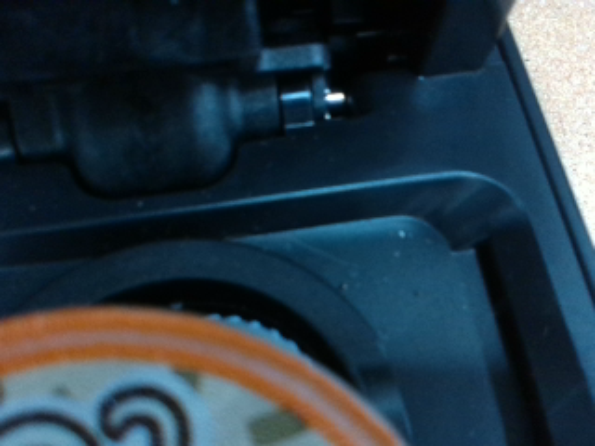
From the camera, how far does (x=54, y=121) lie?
80mm

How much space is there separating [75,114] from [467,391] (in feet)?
0.218

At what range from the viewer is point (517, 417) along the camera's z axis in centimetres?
8.0

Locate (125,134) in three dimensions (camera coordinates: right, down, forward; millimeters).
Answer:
(-25, -12, 78)

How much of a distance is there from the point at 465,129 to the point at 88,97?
54mm

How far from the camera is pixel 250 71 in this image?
0.082 metres

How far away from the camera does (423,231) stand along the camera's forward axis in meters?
0.089

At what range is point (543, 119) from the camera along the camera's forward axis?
8.8cm

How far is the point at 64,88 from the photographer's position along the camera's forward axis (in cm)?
7.7

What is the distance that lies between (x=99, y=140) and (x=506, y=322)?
0.206ft

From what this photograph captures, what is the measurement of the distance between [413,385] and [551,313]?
21mm

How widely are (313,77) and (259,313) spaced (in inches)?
1.42

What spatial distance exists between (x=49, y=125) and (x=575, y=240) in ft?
0.246

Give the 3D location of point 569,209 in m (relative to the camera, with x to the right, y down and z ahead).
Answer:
(0.037, -0.002, 0.082)

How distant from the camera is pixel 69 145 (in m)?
0.080

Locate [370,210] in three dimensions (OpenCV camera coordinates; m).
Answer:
(0.010, -0.002, 0.087)

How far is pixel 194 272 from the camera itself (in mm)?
77

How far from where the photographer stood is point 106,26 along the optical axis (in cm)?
5.5
